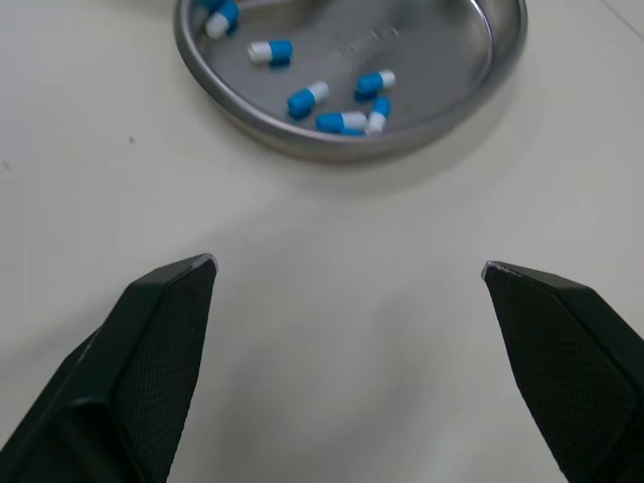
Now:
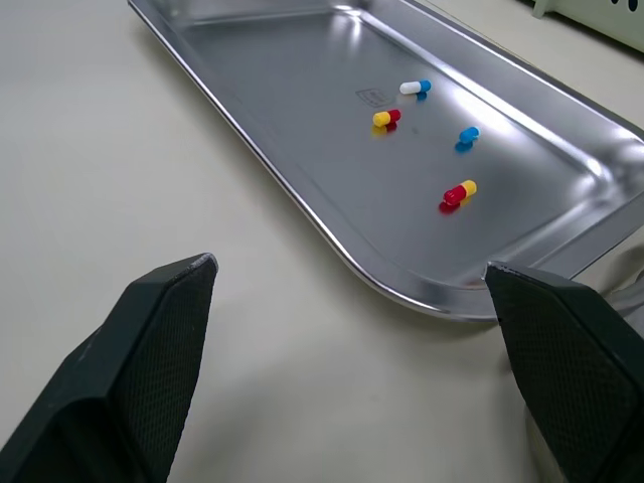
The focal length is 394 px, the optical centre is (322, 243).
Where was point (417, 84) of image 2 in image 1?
out of view
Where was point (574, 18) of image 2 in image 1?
out of view
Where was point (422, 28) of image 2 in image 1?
out of view
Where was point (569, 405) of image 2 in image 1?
on the gripper
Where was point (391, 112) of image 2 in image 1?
out of view
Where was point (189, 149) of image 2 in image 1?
out of view
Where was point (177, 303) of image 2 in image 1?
on the gripper
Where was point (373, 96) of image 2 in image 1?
out of view
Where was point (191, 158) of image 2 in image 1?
out of view
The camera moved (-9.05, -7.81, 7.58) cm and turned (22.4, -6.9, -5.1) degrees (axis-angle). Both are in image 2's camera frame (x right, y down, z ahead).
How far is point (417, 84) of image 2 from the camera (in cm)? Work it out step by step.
In image 1: out of view, so can't triangulate
Depth by eye ≈ 25.9 cm
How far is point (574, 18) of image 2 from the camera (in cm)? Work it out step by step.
In image 1: out of view, so can't triangulate
Depth by eye ≈ 41.5 cm
